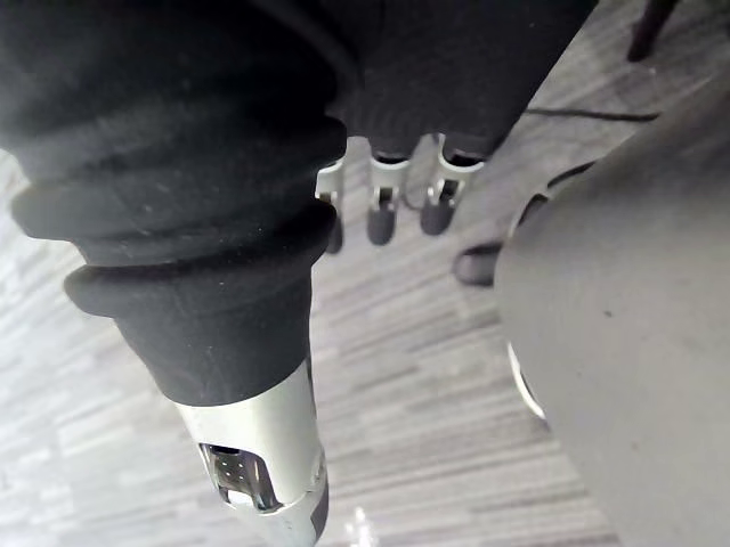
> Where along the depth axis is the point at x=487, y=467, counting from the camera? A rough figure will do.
Around 0.55 m.
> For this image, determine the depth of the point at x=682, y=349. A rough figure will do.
Around 0.10 m.
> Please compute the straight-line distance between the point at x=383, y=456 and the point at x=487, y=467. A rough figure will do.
Around 0.17 m.
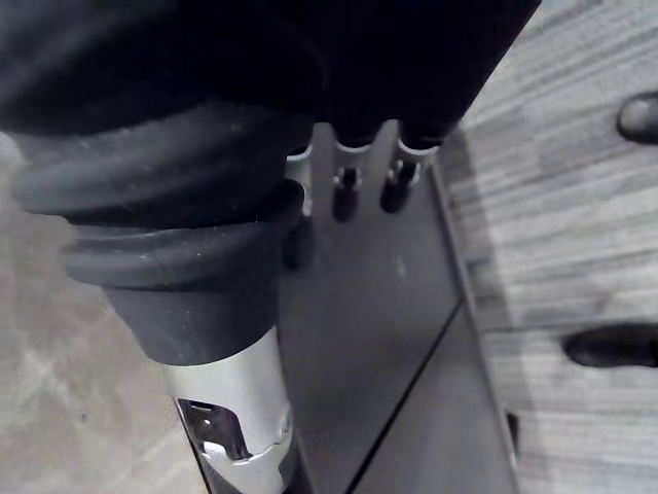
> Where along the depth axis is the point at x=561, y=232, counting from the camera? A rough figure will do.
Around 0.50 m.
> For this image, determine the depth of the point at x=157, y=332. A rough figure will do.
Around 0.06 m.
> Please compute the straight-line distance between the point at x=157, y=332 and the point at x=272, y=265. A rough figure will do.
Around 0.03 m.
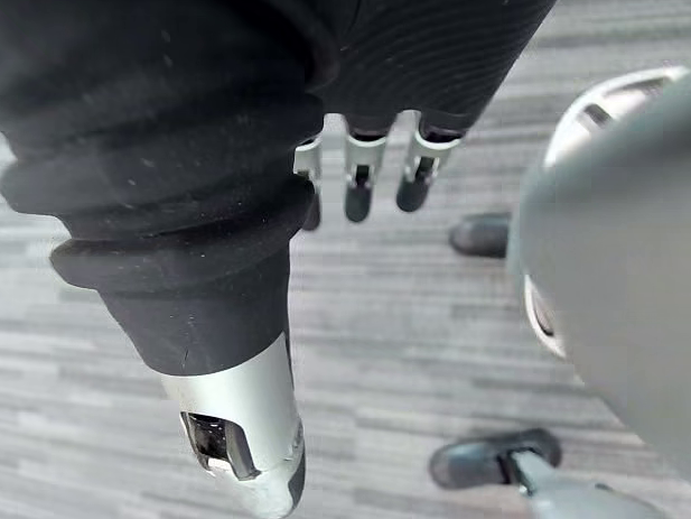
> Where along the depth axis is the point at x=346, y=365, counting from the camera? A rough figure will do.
Around 0.60 m.
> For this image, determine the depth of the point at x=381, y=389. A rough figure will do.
Around 0.59 m.
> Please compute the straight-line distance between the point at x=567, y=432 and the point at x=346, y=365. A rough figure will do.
Around 0.36 m.
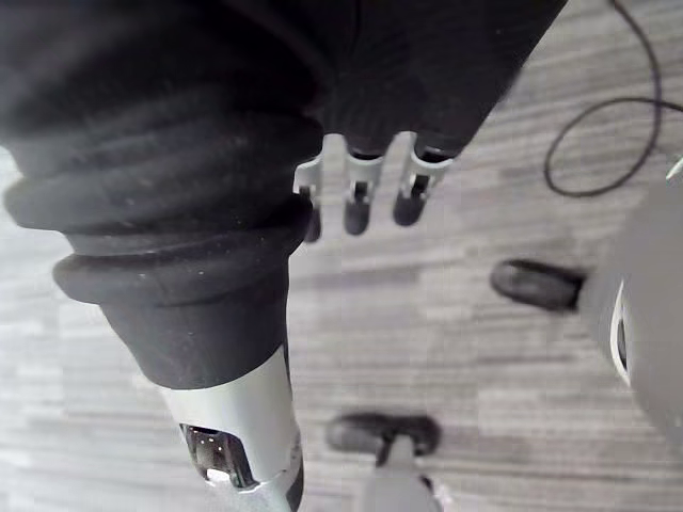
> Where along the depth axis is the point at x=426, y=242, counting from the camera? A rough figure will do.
Around 0.55 m.
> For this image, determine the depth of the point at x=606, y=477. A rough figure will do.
Around 0.49 m.
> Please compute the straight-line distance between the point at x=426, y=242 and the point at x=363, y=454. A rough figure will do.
Around 0.39 m.
